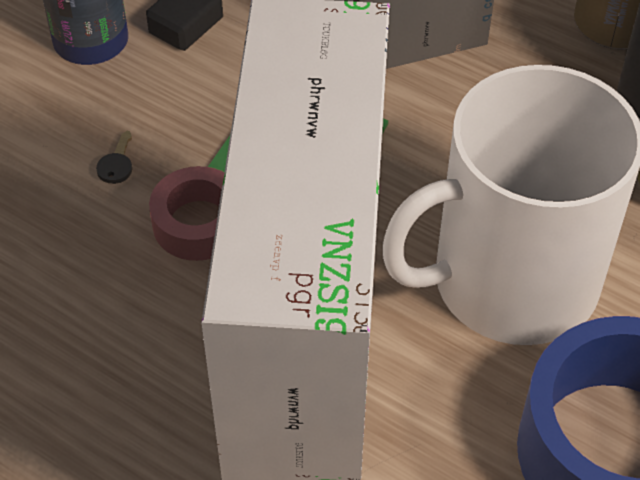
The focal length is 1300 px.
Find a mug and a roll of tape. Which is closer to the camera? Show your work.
Mug: at (515, 240), depth ≈ 60.4 cm
Roll of tape: at (177, 196), depth ≈ 71.7 cm
Depths: 60.4 < 71.7
Closer: mug
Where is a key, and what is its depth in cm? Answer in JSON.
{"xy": [116, 163], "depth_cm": 74.0}
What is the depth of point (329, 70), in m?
0.52
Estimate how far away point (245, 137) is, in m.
0.49
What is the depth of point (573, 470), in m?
0.57
